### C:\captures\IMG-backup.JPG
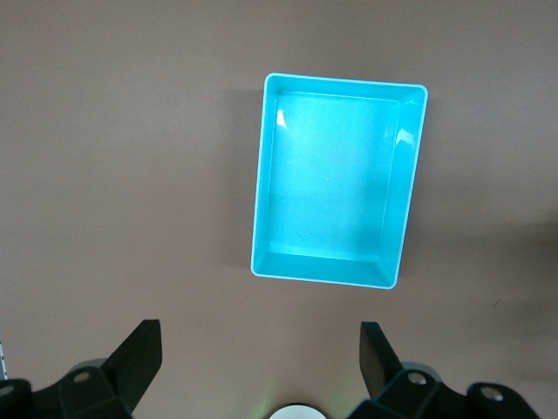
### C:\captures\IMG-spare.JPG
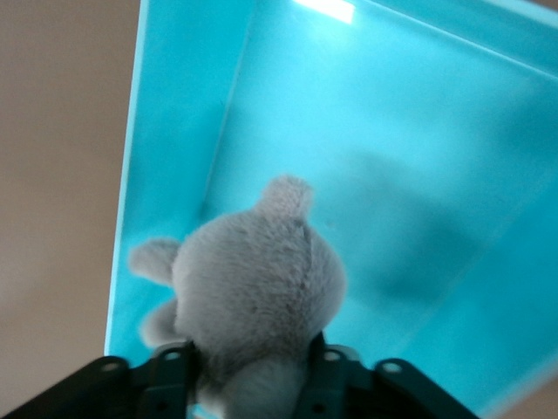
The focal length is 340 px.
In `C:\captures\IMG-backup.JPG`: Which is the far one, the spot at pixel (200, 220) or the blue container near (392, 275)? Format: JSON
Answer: {"result": "spot at pixel (200, 220)"}
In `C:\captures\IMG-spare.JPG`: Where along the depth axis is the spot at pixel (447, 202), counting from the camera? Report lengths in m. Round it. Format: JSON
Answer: {"result_m": 0.24}
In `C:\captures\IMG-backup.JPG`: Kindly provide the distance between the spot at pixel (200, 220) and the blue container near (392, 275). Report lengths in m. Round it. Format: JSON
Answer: {"result_m": 0.37}
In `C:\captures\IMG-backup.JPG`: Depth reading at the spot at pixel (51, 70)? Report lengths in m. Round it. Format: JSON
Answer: {"result_m": 0.61}
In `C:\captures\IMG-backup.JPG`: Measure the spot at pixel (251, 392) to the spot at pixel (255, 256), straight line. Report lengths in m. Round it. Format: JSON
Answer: {"result_m": 0.36}
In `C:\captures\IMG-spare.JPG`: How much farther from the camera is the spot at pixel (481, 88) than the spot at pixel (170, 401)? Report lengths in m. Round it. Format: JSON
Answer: {"result_m": 0.12}
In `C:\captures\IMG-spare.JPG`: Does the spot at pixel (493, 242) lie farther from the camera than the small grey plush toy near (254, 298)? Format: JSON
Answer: {"result": true}
